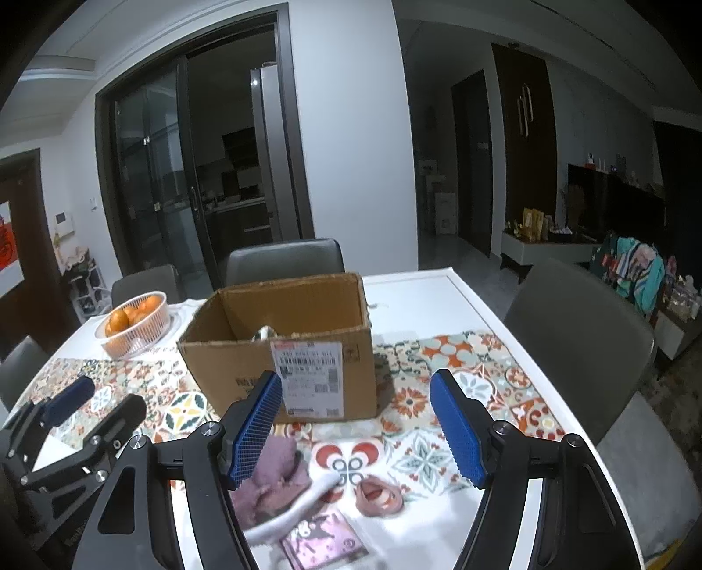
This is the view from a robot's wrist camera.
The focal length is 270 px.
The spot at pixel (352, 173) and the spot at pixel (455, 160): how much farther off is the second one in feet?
5.8 feet
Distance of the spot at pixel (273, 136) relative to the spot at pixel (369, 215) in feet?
2.5 feet
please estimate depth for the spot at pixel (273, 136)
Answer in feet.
4.4 feet
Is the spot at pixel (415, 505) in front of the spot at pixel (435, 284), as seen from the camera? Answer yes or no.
yes
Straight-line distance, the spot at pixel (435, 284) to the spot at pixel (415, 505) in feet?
1.7 feet
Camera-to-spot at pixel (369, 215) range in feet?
4.7 feet
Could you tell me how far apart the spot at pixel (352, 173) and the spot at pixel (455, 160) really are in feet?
8.3 feet
